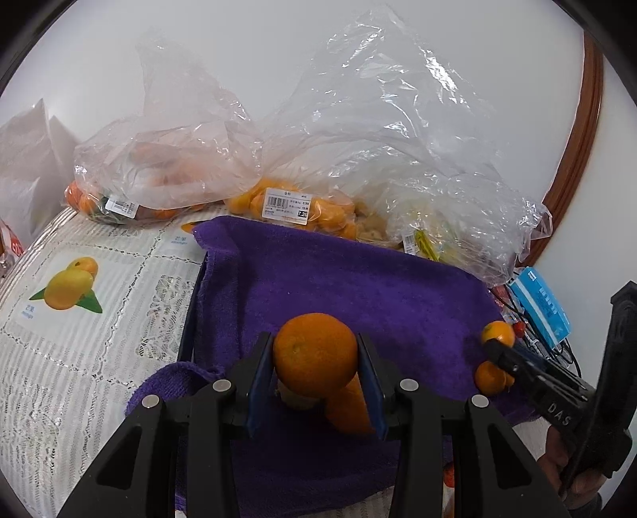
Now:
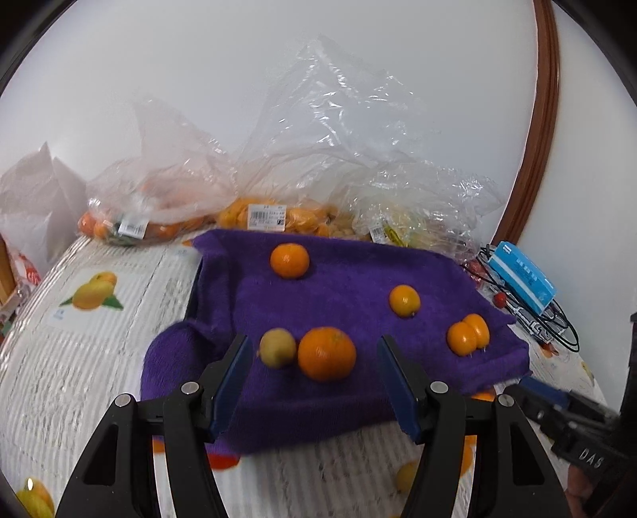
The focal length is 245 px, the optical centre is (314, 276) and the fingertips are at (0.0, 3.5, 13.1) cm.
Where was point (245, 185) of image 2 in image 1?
[269, 165]
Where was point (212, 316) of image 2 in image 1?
[215, 342]
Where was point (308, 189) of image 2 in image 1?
[342, 180]
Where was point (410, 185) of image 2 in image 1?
[460, 196]
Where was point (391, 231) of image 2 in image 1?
[422, 240]
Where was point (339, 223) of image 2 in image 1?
[368, 223]
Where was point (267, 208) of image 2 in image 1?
[288, 195]
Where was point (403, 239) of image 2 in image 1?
[436, 252]
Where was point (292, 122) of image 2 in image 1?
[342, 97]
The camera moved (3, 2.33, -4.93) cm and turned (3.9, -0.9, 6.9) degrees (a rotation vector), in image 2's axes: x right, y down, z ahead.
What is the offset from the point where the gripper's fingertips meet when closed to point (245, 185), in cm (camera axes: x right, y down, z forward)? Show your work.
Match in image 1: (269, 165)
Lens distortion: too large to triangulate
Depth by eye ≈ 25.7 cm
Right of the camera ≈ -7.8 cm
Down from the camera ≈ -10.3 cm
From the fingertips = (right, down, depth) - fingertips = (-7.8, -10.3, 25.7) - (0.0, 3.5, 13.1) = (-7.8, -13.8, 12.6) cm
Between the fingers? no
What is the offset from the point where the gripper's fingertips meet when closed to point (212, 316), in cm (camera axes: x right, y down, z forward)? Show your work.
Match in image 1: (215, 342)
Lens distortion: small
Corrected for the turn = (215, 342) rotated by (-3.9, 0.9, -6.9) degrees = (227, 371)
Parallax in y = 371 - 316 = 55 px
Pixels from centre = 371 - 276 = 95 px
Depth = (focal length × move down - pixels from centre × move ahead) / parallax = (245 × 2.33 - 95 × (-4.93)) / 55 = (570.85 - (-468.35)) / 55 = 1039.2 / 55 = 18.9 cm
Right of the camera ≈ -8.4 cm
Down from the camera ≈ 3.3 cm
From the fingertips = (right, down, depth) - fingertips = (-8.4, 3.3, 18.9) - (0.0, 3.5, 13.1) = (-8.4, -0.2, 5.8) cm
Between the fingers? no
